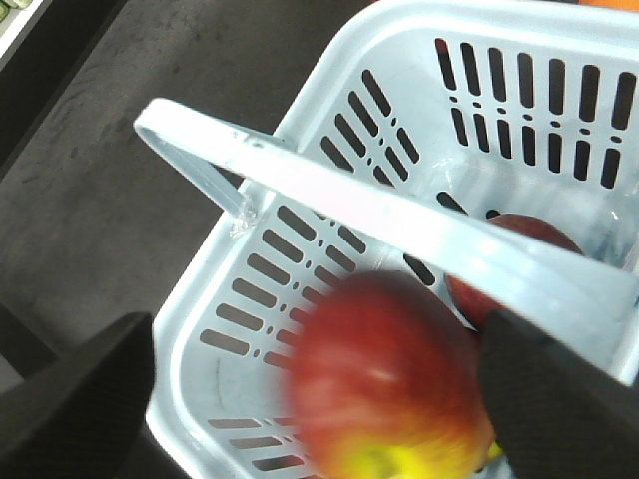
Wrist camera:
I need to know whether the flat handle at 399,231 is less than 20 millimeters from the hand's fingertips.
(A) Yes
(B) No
B
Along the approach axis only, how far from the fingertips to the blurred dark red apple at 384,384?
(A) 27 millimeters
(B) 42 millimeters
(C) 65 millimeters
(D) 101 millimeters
B
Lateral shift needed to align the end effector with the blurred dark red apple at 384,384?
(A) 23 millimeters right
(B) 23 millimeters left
A
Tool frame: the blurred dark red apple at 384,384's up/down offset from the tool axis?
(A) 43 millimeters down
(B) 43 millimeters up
A
